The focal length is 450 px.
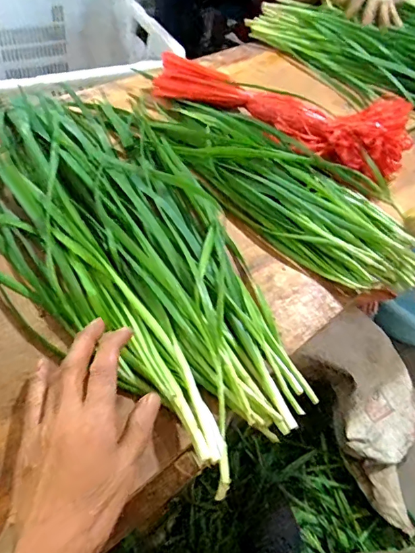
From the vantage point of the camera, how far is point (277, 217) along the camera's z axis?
478mm

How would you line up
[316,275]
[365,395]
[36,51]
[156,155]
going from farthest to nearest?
[36,51]
[365,395]
[156,155]
[316,275]

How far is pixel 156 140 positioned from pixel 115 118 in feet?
0.237

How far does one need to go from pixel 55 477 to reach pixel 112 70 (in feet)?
2.643

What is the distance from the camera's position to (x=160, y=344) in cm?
35.9

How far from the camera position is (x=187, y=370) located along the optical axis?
34.2 centimetres

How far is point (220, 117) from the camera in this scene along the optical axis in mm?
570

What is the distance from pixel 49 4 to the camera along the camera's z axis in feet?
3.424

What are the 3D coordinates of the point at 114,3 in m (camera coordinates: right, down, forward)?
(-0.232, -0.682, 1.054)

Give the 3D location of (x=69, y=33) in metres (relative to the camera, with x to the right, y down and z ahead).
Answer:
(-0.363, -0.637, 1.112)

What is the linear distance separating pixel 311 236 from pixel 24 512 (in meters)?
0.337

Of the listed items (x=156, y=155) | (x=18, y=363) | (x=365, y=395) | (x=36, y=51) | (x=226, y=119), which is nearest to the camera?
(x=18, y=363)

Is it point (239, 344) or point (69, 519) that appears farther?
point (239, 344)

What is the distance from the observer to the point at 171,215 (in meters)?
0.450

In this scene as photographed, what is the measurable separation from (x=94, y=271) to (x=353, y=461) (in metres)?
0.577

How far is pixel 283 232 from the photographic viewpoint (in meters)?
0.472

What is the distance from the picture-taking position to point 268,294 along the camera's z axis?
0.430m

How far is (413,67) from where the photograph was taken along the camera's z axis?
69.8 centimetres

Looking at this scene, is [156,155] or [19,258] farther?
[156,155]

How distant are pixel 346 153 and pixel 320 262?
142mm

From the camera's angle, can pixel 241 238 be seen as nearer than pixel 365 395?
Yes

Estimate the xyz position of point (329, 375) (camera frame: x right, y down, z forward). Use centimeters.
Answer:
(20.4, 16.3, 76.9)

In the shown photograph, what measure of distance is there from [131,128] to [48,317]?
10.90 inches
